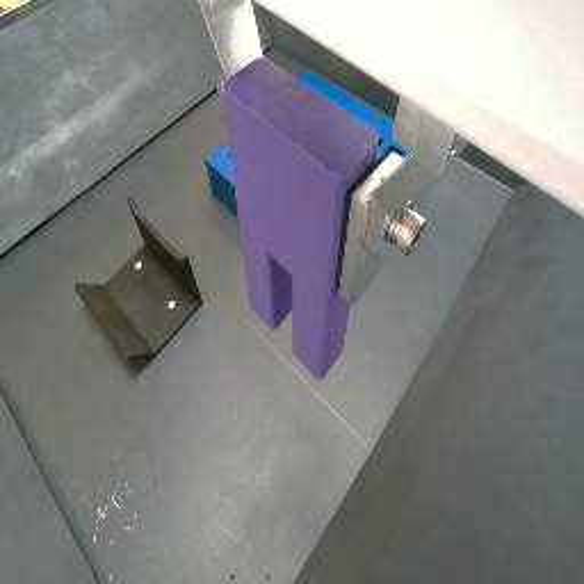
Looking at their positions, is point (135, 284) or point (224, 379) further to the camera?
point (135, 284)

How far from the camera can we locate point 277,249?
0.150 meters

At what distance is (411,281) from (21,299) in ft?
1.748

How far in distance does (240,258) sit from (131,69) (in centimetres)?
33.8

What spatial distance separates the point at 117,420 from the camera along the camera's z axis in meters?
0.406

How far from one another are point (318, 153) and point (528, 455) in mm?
258

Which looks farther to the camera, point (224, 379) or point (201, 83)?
point (201, 83)

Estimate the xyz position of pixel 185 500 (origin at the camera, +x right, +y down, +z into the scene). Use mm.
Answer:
(-103, 162, 366)

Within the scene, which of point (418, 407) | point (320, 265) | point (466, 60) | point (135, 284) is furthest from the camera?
point (135, 284)

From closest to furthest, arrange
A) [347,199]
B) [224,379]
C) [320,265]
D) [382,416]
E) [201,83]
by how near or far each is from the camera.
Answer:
[347,199] → [320,265] → [382,416] → [224,379] → [201,83]

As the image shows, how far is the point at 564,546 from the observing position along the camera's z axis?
21.0 cm

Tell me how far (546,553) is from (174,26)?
736mm

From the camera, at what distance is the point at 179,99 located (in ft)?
2.109

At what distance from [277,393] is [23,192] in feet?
1.470

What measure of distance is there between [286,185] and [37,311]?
0.491m

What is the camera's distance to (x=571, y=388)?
27.0 cm

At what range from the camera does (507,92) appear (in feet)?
0.197

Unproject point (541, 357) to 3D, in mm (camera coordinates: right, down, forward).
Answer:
(223, 42, 306)

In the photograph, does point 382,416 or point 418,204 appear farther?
point 418,204

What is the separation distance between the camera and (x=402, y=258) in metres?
0.489

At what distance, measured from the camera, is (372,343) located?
17.14 inches

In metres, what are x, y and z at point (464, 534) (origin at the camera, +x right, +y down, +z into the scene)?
(0.128, 0.130, 0.252)

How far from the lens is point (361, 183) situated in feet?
0.346
